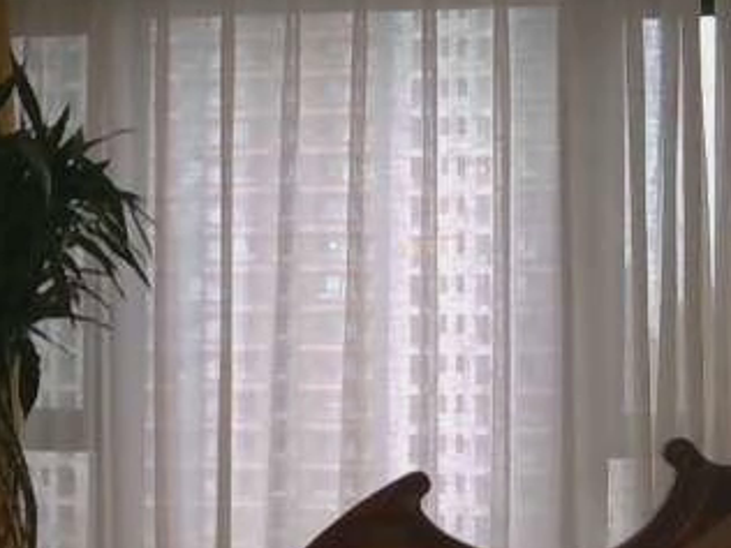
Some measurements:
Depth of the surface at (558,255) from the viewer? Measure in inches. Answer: About 100.7 inches.
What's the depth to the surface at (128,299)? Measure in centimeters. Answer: Its depth is about 259.0 centimeters.
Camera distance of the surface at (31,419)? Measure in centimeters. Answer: Somewhere near 255.7 centimeters.
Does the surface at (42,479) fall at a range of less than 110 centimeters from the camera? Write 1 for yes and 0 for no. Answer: 0
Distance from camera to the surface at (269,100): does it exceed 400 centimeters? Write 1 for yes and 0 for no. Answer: 0
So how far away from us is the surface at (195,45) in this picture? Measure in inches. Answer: Close to 105.6 inches.
